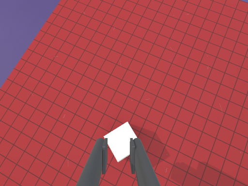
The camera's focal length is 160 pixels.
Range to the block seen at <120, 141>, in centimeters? 17.6 cm from the camera.
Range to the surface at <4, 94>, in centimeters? 22.9 cm from the camera.
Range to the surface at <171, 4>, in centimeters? 25.2 cm from the camera.
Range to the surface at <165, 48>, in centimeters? 23.5 cm from the camera.
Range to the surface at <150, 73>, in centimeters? 22.7 cm from the camera.
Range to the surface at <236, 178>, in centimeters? 19.1 cm from the camera.
